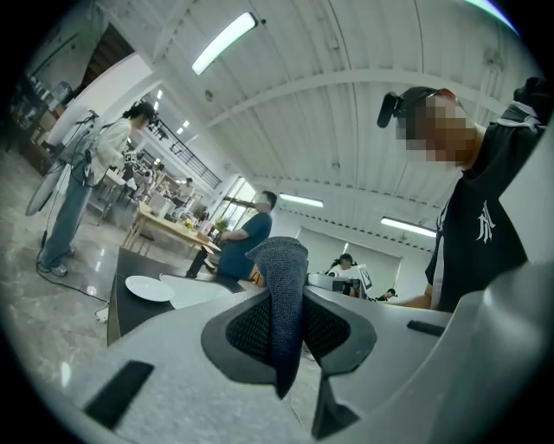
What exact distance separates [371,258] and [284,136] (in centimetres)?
448.2

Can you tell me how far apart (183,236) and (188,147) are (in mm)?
7705

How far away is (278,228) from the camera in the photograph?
561.3cm

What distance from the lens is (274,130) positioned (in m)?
2.182

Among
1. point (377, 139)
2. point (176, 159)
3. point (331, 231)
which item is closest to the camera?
point (377, 139)

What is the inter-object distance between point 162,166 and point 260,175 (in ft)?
12.271

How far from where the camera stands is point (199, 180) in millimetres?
7535

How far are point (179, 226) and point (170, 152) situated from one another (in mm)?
7402

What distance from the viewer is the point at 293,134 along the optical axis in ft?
6.914

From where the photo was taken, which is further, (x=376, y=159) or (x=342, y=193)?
(x=342, y=193)

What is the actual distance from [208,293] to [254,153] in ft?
10.757

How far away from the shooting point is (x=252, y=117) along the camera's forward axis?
6.644 ft

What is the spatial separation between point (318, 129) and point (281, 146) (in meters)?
0.928

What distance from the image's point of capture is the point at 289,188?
12.573 feet

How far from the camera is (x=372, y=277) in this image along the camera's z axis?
3.635 meters

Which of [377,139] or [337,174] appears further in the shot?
[337,174]

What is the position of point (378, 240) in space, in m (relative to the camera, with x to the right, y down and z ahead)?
(3.308, 0.614, 3.761)

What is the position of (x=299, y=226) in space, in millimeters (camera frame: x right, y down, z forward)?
(781, 181, 5247)

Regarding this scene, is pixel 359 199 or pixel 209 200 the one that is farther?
pixel 209 200

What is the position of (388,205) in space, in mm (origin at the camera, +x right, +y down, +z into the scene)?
(2156, -343, 2162)

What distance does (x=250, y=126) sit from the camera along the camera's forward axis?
228.9 centimetres

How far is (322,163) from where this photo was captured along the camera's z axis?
94.71 inches

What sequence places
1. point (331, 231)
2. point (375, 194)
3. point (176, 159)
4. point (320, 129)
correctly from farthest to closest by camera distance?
point (176, 159) → point (331, 231) → point (375, 194) → point (320, 129)
